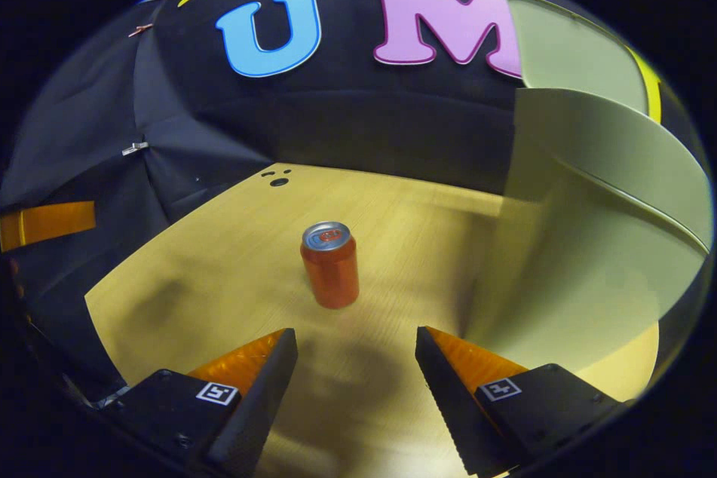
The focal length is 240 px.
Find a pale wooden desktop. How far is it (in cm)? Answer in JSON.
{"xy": [225, 255], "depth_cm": 42.8}
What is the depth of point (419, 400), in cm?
20.0
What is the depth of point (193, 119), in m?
0.663
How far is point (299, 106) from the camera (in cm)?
52.9
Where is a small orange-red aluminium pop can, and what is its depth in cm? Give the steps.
Location: (330, 265)
Opposite edges: (305, 267), (357, 263)
Apparent size = sqrt((357 - 305)**2 + (267 - 263)**2) = 52 px
Physical size ~ 5.9 cm
Depth = focal length * physical size / apparent size = 240 * 5.9 / 52 = 27.2 cm
